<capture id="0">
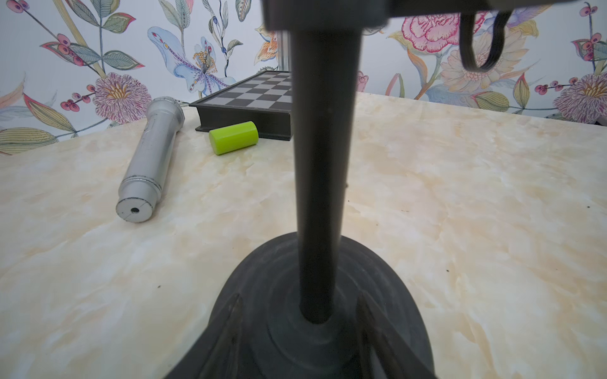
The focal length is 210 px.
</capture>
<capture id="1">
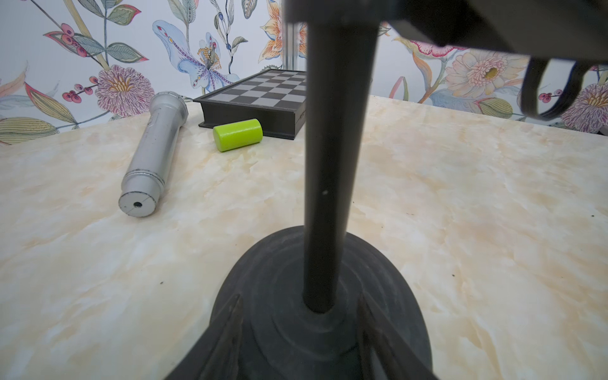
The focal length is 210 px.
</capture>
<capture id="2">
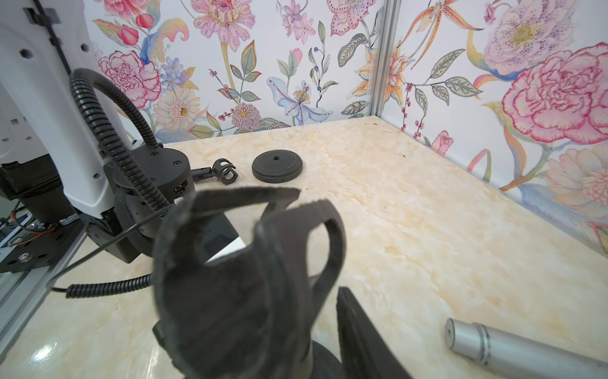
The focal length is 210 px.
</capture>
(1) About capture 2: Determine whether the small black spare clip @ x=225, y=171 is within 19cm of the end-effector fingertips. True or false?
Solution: False.
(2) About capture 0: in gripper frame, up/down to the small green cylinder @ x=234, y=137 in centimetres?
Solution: Go 1.6cm up.
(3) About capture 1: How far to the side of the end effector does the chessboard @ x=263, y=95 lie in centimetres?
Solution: For the chessboard @ x=263, y=95: 6.2cm left.
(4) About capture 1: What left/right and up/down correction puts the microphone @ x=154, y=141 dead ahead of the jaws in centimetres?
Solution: About 15.4cm left and 2.5cm up.
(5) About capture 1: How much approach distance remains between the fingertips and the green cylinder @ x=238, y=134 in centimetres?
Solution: About 20.5cm, forward only.
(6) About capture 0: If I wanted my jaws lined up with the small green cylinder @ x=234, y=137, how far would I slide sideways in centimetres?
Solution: 8.4cm left or so.
